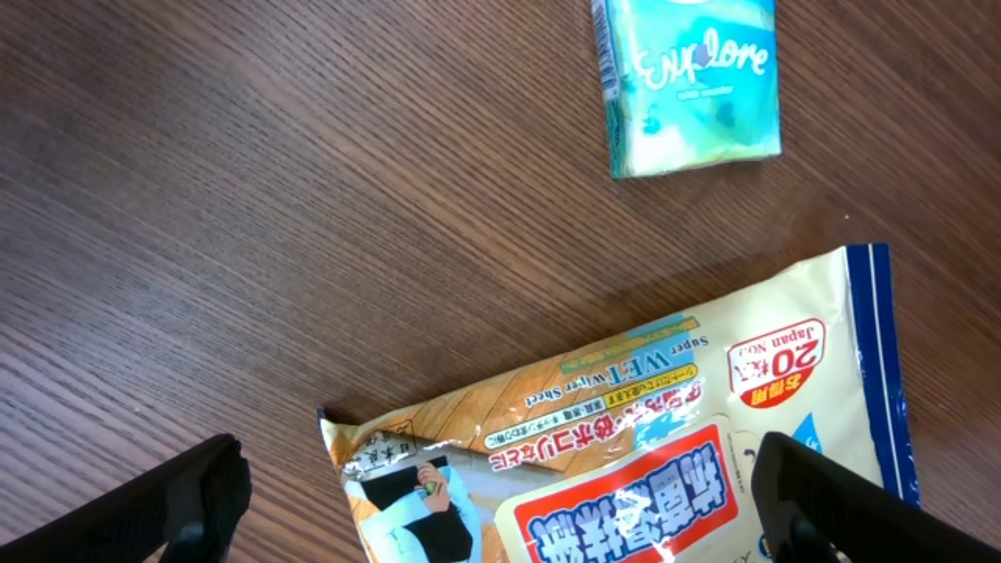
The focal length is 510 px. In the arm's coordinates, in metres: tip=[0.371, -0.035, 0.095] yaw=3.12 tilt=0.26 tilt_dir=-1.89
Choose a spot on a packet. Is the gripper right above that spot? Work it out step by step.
Packet: at (574, 462)
Where the gripper would land: (478, 312)
Error right in the picture ≈ 0.034 m
Error up in the picture ≈ -0.047 m
Picture right, in the arm's axes = (cos(yaw), sin(yaw)) = (cos(3.12), sin(3.12)) = (-1.000, 0.022)
Picture up, in the arm's axes = (-sin(yaw), cos(yaw)) = (-0.022, -1.000)
Move = error right × picture right + error up × picture up = 0.034 × (-1.000, 0.022) + (-0.047) × (-0.022, -1.000) = (-0.033, 0.048) m
New position = tip + move = (0.371, -0.035) + (-0.033, 0.048) = (0.338, 0.013) m
Distance to move = √((-0.033)² + 0.048²) = 0.058 m
Lined up (within 0.02 m)? 0.058 ≥ 0.02, so no
